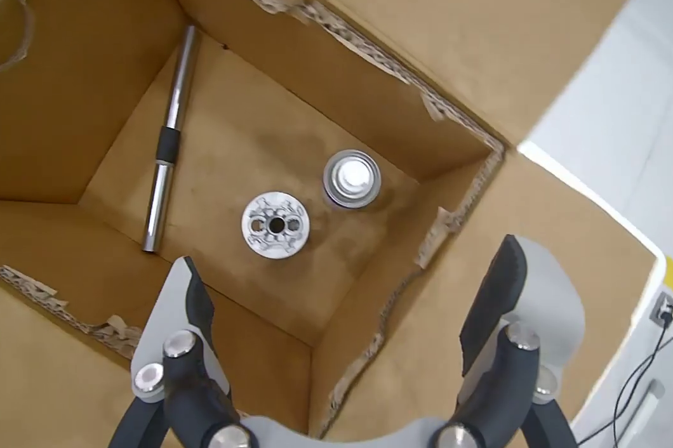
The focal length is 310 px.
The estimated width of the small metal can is 2.1 inches.
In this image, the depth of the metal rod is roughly 11.8 inches.
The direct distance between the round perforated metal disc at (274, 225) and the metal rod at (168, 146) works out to 5.3 inches.
